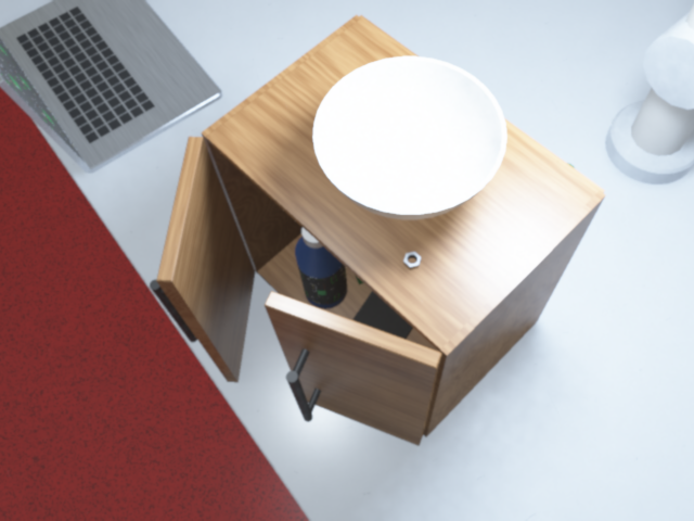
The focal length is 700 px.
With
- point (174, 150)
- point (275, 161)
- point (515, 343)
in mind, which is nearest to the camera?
point (275, 161)

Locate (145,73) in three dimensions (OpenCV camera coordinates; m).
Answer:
(-0.312, -0.291, 1.084)

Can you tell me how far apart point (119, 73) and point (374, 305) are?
557mm

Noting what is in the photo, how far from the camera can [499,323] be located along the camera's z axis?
0.652 meters

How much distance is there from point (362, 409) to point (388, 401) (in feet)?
0.275

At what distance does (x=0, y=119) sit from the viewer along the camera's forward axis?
82.15 inches

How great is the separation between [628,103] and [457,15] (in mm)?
304

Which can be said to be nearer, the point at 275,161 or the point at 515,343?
the point at 275,161

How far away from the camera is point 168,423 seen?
1656 millimetres

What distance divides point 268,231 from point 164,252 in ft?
0.910

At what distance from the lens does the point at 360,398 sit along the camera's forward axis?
0.733 metres

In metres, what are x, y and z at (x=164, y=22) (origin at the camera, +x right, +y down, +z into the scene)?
(-0.296, -0.386, 1.133)

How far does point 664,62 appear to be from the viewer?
809 mm

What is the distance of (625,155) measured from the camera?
37.43 inches

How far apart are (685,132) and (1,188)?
1.779 meters

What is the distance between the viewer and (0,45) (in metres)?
1.050

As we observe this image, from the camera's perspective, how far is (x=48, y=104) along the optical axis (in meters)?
1.066

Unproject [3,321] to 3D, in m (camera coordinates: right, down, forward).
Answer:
(-0.880, 0.157, 1.794)

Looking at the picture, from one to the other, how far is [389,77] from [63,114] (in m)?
0.635

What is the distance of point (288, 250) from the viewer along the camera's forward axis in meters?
0.941

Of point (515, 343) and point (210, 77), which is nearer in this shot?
point (515, 343)

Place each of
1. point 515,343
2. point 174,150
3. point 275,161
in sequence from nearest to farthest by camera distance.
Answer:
point 275,161, point 515,343, point 174,150
